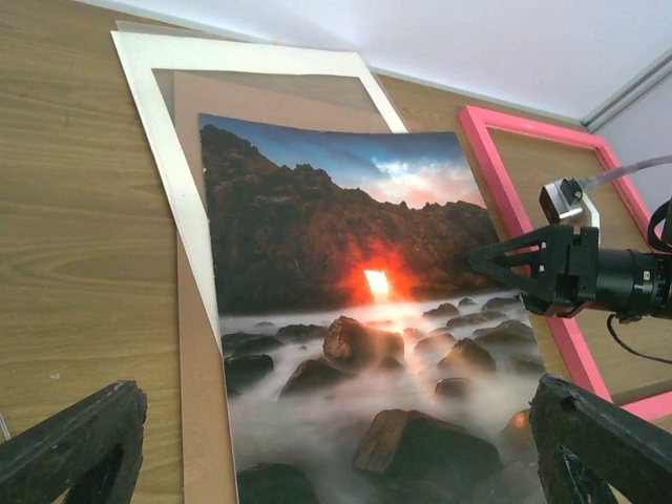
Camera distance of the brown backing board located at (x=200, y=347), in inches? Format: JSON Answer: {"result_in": 11.6}
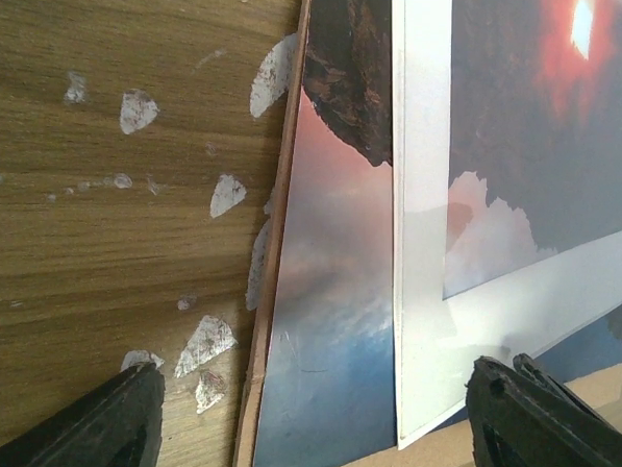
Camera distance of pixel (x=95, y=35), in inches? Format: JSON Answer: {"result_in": 3.2}
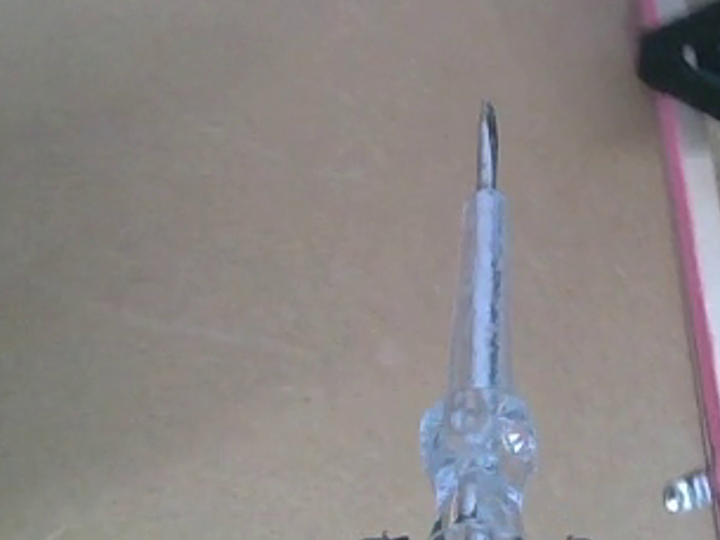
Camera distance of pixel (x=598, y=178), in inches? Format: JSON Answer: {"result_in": 11.1}
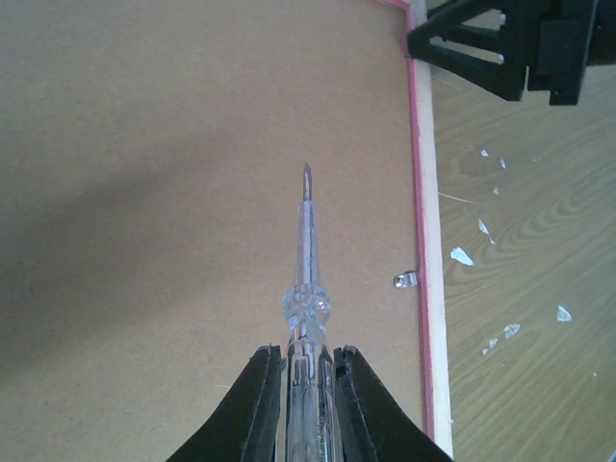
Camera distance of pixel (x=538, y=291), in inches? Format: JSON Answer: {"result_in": 11.8}
